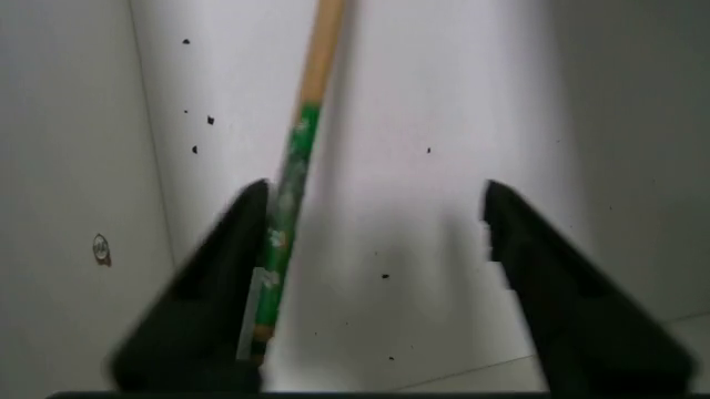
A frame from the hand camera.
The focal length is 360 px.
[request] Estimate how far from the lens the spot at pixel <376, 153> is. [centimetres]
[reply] Roughly 19 centimetres from the viewpoint.
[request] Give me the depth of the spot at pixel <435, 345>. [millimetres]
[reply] Roughly 184 millimetres from the viewpoint.
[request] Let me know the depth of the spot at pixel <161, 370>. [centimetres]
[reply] It's roughly 6 centimetres from the lens.
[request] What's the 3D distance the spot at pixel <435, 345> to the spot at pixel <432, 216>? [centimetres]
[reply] ~7 centimetres
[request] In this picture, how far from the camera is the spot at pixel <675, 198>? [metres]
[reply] Around 0.20 metres.
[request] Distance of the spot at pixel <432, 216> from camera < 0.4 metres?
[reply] yes
